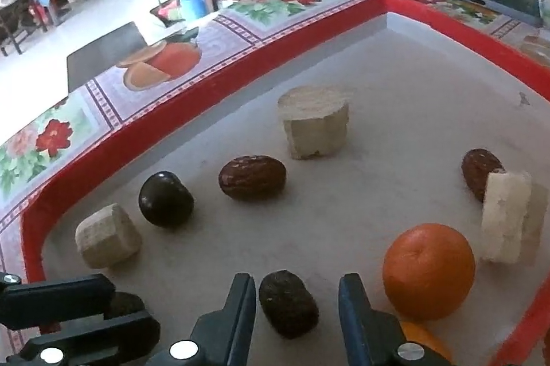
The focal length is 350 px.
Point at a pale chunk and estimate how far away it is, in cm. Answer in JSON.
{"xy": [312, 112], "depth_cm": 16.2}
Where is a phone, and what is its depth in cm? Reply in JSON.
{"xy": [513, 1], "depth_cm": 26.6}
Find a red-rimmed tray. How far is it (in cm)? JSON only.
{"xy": [144, 133], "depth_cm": 18.3}
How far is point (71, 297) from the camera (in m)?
0.119
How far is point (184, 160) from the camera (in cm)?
19.0
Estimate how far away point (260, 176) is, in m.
0.159
